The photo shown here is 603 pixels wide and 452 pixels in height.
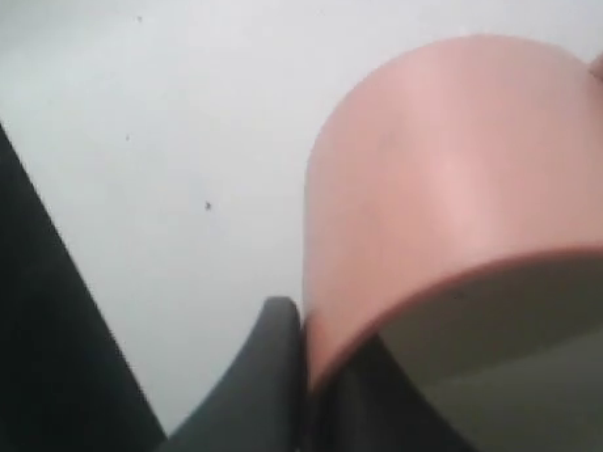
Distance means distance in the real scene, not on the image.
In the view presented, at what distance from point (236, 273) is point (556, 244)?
237mm

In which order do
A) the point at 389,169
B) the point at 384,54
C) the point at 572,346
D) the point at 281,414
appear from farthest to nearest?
the point at 384,54, the point at 572,346, the point at 389,169, the point at 281,414

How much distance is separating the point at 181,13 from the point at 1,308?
17.9 cm

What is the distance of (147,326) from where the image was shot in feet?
1.08

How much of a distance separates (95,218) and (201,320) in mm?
74

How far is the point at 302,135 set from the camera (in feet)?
0.97

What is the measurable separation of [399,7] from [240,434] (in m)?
0.24

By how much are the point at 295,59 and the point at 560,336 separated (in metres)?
0.19

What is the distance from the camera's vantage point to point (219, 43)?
0.30 meters

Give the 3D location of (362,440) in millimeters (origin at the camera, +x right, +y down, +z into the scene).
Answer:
(8, 27, 83)

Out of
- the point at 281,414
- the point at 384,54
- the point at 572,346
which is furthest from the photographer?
the point at 384,54

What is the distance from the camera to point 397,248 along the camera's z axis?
0.325 feet

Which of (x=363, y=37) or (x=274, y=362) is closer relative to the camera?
(x=274, y=362)

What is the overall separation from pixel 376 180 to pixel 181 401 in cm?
24.7

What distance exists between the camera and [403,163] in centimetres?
11.3

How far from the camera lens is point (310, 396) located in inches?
3.92

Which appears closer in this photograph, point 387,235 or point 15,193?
point 387,235

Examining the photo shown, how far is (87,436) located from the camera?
0.35 metres

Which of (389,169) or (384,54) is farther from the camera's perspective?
(384,54)

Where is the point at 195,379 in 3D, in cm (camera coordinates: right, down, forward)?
(-5.3, 7.6, 32.6)

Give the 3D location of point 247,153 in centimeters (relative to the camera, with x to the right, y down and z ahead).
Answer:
(-2.6, -3.4, 30.3)

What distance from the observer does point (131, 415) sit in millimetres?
340

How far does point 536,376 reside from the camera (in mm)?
146
